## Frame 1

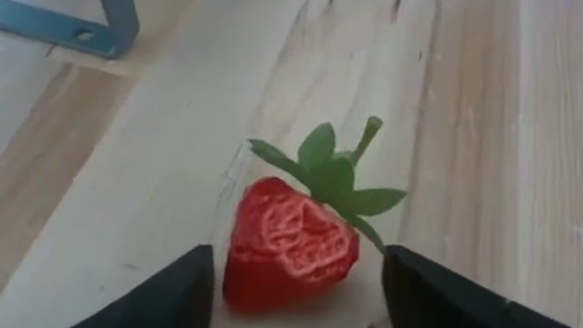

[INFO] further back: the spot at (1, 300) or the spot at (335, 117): The spot at (335, 117).
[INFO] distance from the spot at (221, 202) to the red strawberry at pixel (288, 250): 3.8 centimeters.
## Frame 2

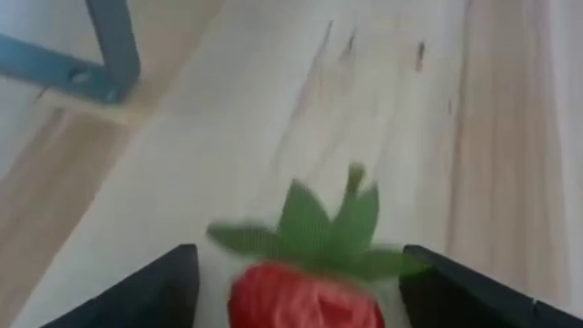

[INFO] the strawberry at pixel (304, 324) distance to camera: 8.0 centimeters.
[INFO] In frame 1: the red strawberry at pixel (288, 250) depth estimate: 9.7 centimeters.
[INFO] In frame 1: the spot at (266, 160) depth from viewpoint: 13.7 centimeters.
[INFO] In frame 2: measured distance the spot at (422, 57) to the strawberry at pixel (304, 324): 12.4 centimeters.
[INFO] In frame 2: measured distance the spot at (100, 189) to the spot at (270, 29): 9.1 centimeters.
